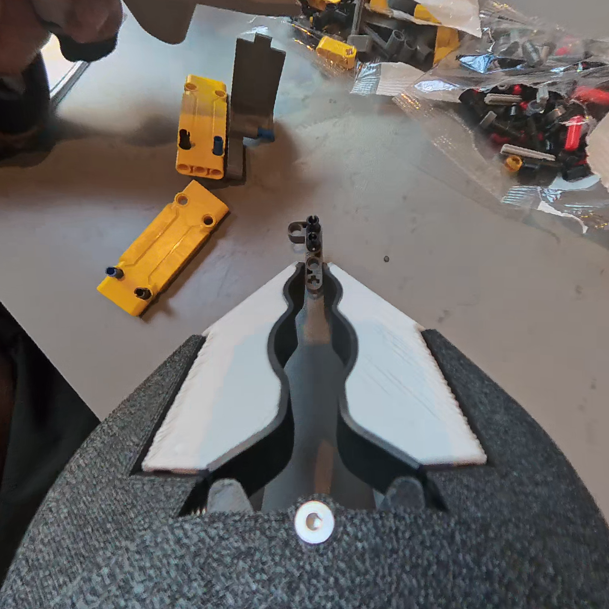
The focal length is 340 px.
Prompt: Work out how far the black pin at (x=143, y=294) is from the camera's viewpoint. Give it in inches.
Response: 6.7 inches

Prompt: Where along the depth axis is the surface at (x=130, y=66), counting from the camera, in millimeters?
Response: 238 millimeters

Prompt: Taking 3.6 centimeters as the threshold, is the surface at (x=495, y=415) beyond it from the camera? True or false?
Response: true

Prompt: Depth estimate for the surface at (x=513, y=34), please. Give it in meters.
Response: 0.175 meters

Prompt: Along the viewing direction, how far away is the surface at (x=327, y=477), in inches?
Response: 5.5 inches

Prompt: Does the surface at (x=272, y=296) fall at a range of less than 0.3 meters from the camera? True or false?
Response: true

